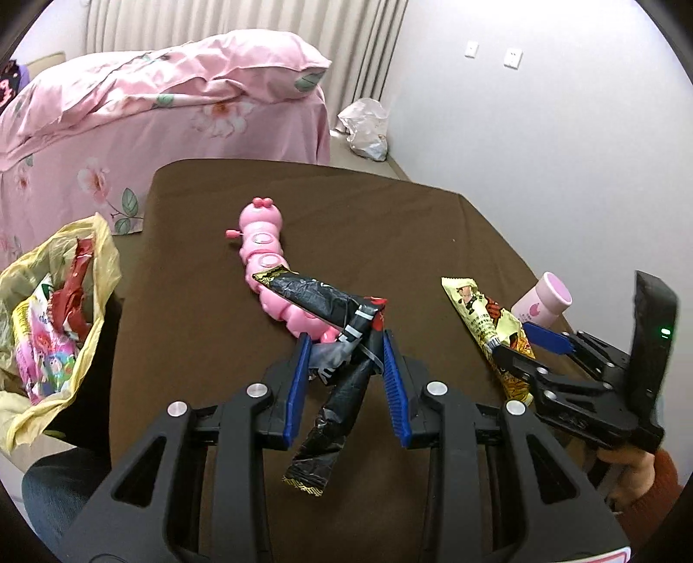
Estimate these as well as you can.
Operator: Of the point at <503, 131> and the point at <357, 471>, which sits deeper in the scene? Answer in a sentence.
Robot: The point at <503, 131> is the farther one.
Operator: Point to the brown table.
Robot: <390, 225>
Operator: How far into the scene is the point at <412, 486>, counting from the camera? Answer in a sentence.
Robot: The depth is 4.8 in.
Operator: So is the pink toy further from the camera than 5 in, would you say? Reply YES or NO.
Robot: YES
